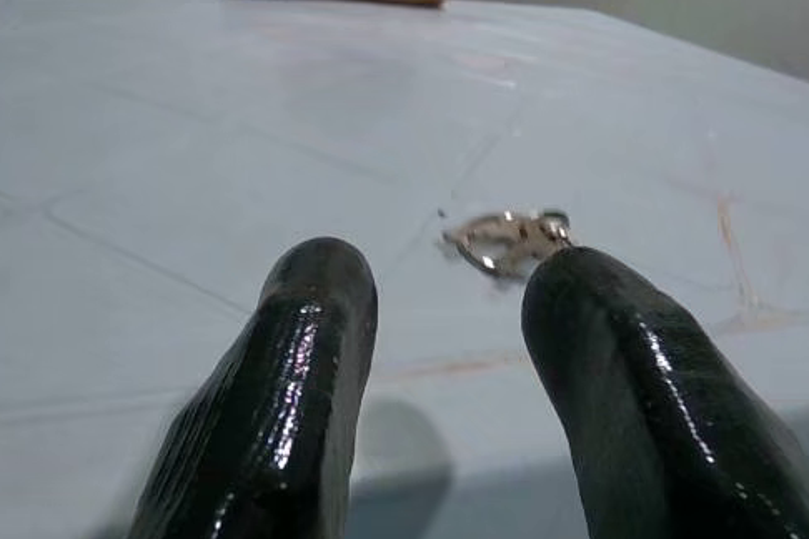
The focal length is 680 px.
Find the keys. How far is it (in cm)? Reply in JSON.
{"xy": [510, 237], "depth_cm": 23.7}
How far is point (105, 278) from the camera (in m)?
0.181
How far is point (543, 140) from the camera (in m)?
0.358
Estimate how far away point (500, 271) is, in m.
0.214
